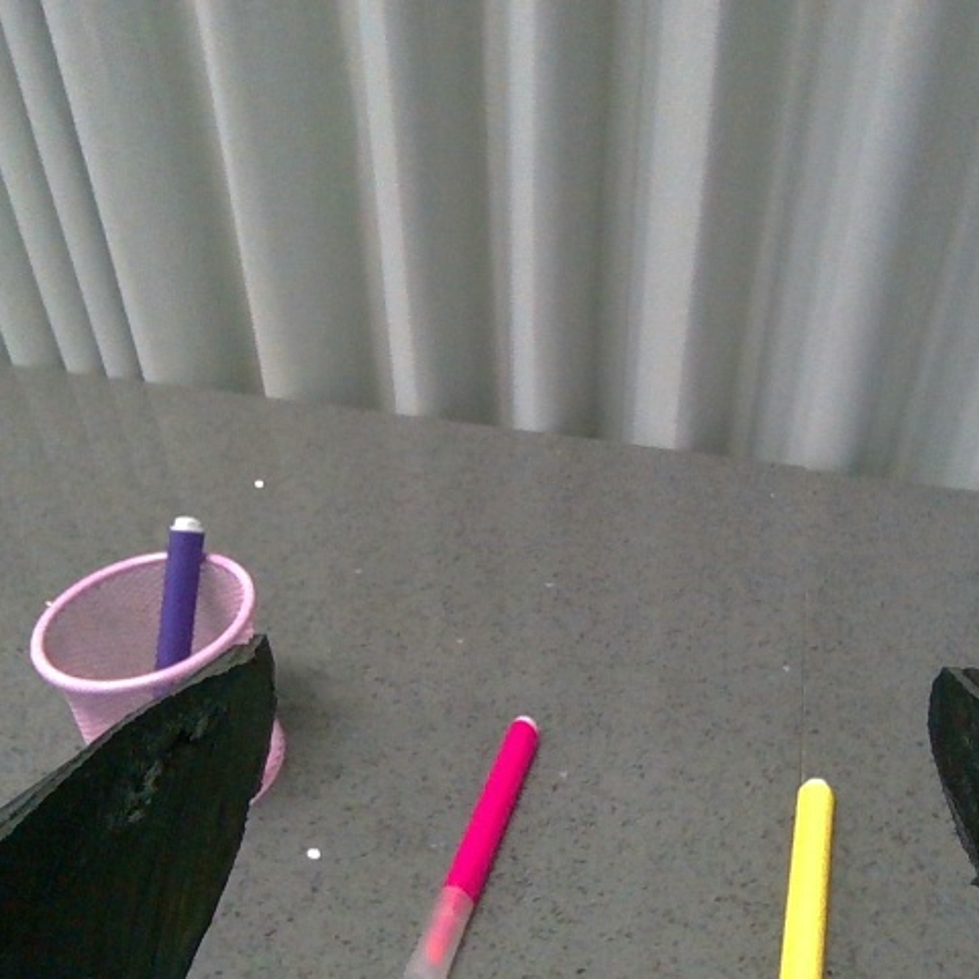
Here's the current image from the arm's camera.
How would you describe where the yellow marker near (812, 835) is, relative to the fingers, on all three gripper axes? Answer in a sentence.
Answer:
It needs 11cm right, 23cm down and 15cm forward.
The gripper should point straight at the pink pen near (464, 886). How far must it move in each in-plane direction? Answer in a sentence.
Answer:
I'd say 4cm left and 23cm down.
Tell me which way, left or right, the TCP should go for the purple pen near (186, 531). Answer in a sentence.
Answer:
For the purple pen near (186, 531), it's left.
how far do I still have to push forward to be even with the purple pen near (186, 531)
Tell me briefly.
Answer:
23cm ahead.
Could you tell me how far to the left or right the pink cup near (96, 633) is from the fingers? Tell me briefly.
Answer:
21cm left, more or less.
The pink pen near (464, 886) is how far from the camera? Tell me briefly.
Answer:
About 33cm.
By how much should the gripper move forward to bring its tips level with the pink cup near (96, 633)? Tell me briefly.
Answer:
About 21cm, forward only.
